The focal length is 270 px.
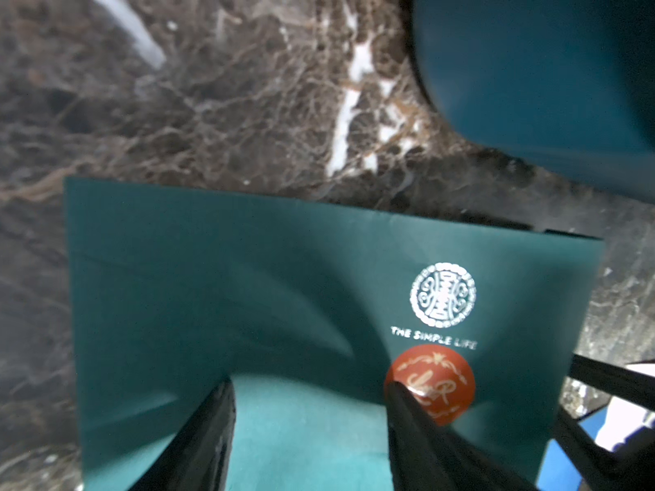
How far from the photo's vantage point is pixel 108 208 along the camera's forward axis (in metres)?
0.062

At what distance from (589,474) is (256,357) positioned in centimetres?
15.2

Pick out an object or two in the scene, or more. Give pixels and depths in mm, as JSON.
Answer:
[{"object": "orange-red seal", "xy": [434, 383], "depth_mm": 102}, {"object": "dark green envelope", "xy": [258, 277], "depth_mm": 80}]

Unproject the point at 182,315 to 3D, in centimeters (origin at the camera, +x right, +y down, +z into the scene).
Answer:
(-4.1, 1.8, 7.5)

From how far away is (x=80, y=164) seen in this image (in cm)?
5.8

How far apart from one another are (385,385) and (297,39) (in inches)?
4.13

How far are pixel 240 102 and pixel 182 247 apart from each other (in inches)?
1.53

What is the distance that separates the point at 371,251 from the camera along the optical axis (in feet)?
0.282

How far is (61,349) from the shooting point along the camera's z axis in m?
0.065

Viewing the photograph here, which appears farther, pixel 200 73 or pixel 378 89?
pixel 378 89

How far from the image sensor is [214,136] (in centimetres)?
6.9

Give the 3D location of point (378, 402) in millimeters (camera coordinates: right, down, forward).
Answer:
(18, 52, 102)

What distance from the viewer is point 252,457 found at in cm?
9.7

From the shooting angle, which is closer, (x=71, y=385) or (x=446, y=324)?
(x=71, y=385)

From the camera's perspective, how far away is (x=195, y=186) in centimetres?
7.0

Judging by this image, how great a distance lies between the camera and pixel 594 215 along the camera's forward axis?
16.9 centimetres

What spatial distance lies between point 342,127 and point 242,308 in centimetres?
6.0

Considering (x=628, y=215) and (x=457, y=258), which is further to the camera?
(x=628, y=215)
